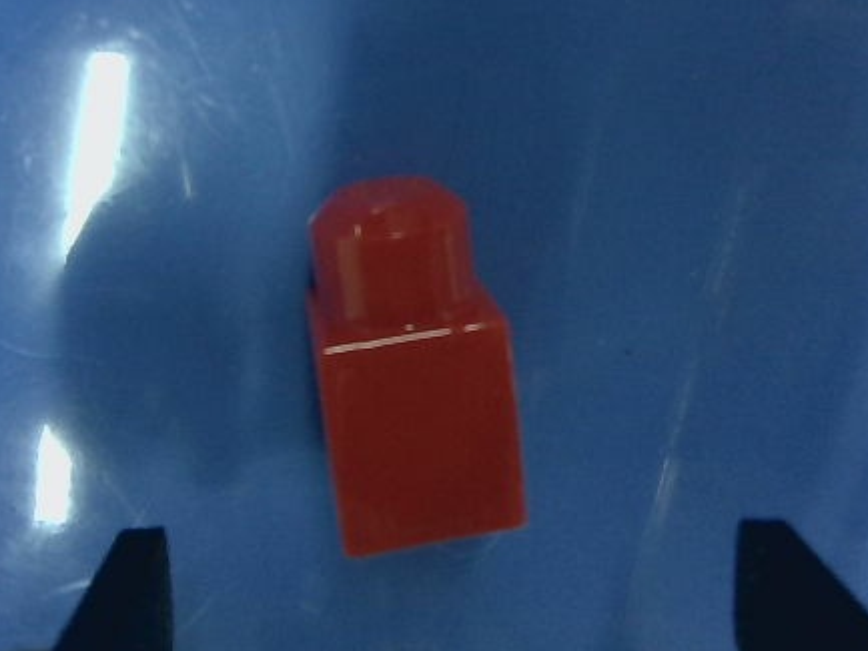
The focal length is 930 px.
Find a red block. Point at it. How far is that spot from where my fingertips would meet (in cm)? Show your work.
Where the fingertips would meet: pixel (446, 545), depth ≈ 16.0 cm
Red block: pixel (411, 337), depth ≈ 14.4 cm
Forward = object depth - fingertip depth = 14.4 - 16.0 = -1.6 cm
Right of the fingertips ≈ -0.7 cm
Down from the fingertips ≈ -3.8 cm
Distance = √(forward² + right² + down²) = √((-1.6)² + (-0.7)² + (-3.8)²) = 4.2 cm
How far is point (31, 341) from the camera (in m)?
0.166
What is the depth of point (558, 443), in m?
0.185
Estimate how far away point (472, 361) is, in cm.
14.6
